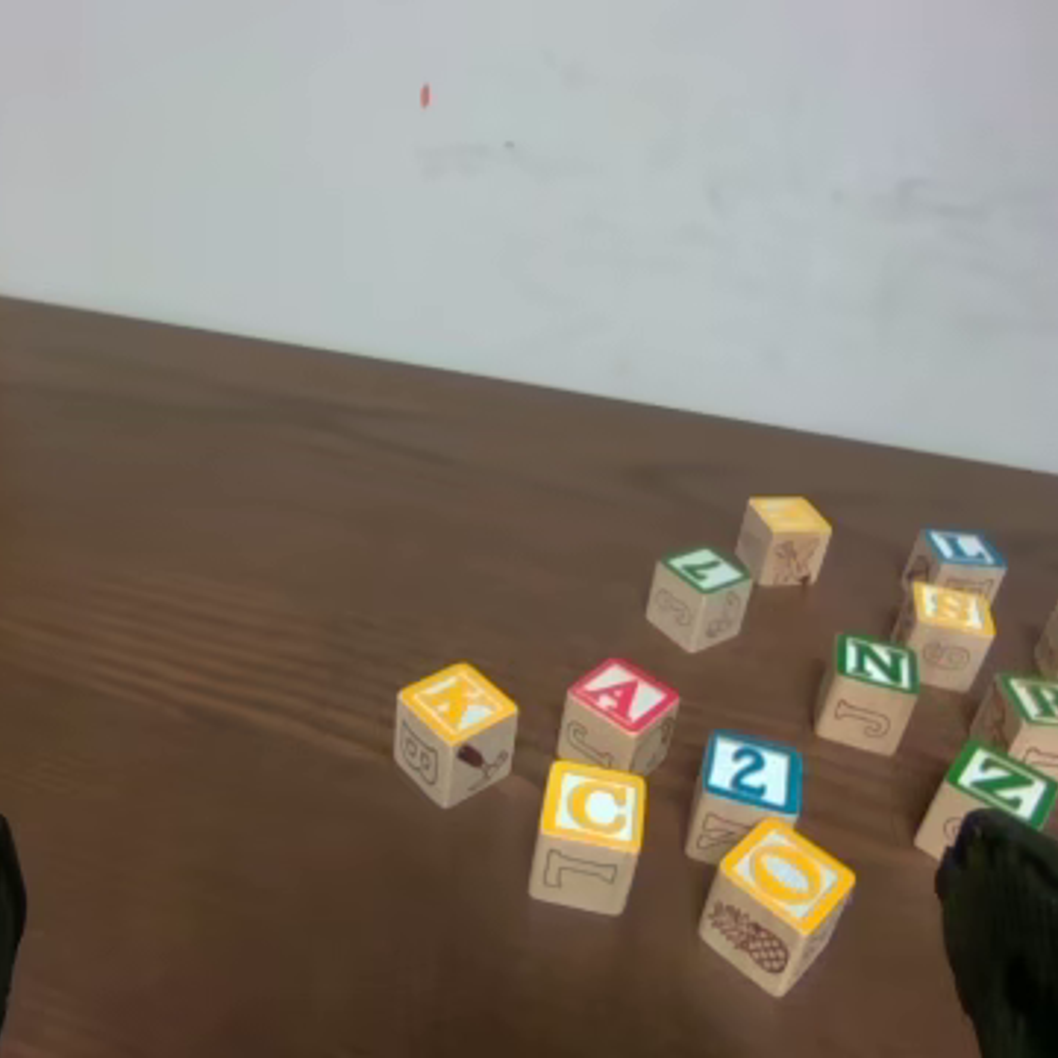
Operator: What's the actual width across the block at pixel (783, 883)?
Robot: approximately 0.034 m
Operator: How far is the block at pixel (783, 883) located from the yellow-faced cube at pixel (783, 542)?
Robot: approximately 0.200 m
Operator: Please tell me the depth of the block at pixel (783, 883) as seen from the camera.
Robot: approximately 0.265 m
Operator: Give me the width of the yellow-faced cube at pixel (783, 542), please.
Robot: approximately 0.041 m
Operator: Work out how far the yellow-faced cube at pixel (783, 542) is from the camera's viewpoint.
Robot: approximately 0.433 m
